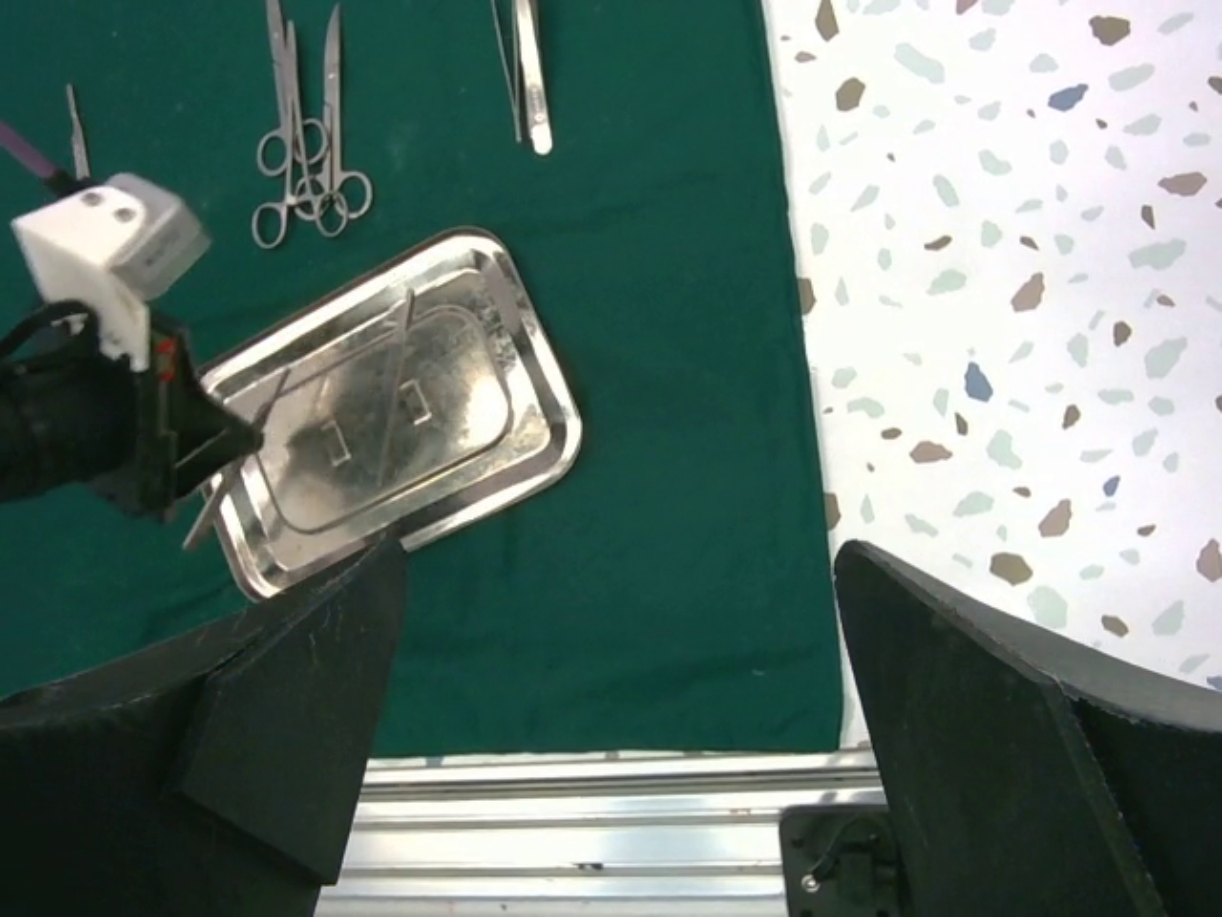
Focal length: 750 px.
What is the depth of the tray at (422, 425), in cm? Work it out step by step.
True size: about 16.5 cm
Edge pixels: (319, 303), (430, 542)
Apparent size = sqrt((430 - 319)^2 + (542 - 303)^2) = 264 px
Depth = focal length * true size / apparent size = 750 * 16.5 / 264 = 46.9 cm
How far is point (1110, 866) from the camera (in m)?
0.067
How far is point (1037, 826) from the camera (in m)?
0.077
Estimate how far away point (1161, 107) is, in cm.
37.8
